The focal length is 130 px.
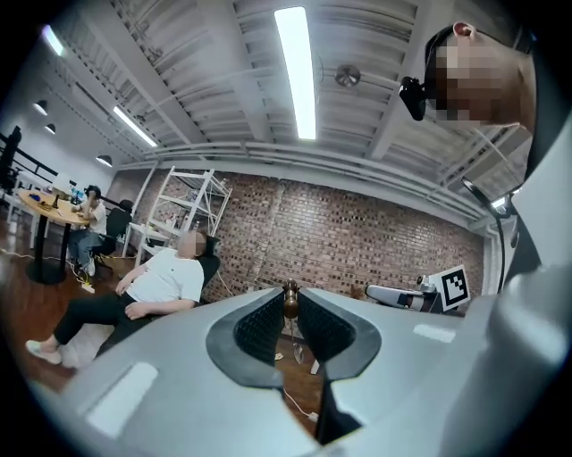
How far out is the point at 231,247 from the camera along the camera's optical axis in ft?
6.50

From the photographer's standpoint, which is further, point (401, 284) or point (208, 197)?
point (208, 197)

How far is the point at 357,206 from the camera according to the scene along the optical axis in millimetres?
1928

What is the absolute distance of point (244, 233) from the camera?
6.625ft

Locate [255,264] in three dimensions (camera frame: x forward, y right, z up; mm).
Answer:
(1868, -462, -590)

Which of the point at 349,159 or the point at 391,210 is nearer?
the point at 349,159

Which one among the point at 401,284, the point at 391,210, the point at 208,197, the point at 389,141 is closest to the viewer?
the point at 389,141

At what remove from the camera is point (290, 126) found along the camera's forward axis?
1.80m

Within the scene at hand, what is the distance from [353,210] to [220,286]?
92.35 inches

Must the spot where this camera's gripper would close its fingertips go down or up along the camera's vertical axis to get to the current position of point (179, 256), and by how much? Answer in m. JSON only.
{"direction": "down", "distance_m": 0.194}

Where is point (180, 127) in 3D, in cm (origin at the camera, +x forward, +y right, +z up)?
(174.5, -195.2, 176.8)

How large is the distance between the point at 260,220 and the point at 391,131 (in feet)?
6.83

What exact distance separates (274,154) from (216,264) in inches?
67.65

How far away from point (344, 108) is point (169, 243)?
3.55m

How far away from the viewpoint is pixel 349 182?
2047 millimetres

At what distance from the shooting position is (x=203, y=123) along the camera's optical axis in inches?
77.91

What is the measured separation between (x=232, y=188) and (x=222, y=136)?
1158 mm

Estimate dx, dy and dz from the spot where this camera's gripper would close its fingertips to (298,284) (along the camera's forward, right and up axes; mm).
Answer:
(1618, 150, -767)

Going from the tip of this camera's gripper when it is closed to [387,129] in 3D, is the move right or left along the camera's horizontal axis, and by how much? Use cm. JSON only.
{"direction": "right", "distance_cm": 111.3}

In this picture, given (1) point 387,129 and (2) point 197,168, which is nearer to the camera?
(1) point 387,129

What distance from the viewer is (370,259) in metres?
1.70

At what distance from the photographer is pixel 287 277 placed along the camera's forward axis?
5.811 ft

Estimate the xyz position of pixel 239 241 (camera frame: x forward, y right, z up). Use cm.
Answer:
(199.3, -72.5, -27.1)

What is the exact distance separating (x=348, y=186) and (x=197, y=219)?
267.2 centimetres

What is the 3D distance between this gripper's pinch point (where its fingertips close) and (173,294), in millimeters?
982

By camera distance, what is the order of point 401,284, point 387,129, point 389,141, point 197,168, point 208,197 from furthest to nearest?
1. point 197,168
2. point 208,197
3. point 401,284
4. point 389,141
5. point 387,129

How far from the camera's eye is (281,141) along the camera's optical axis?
214.0 cm
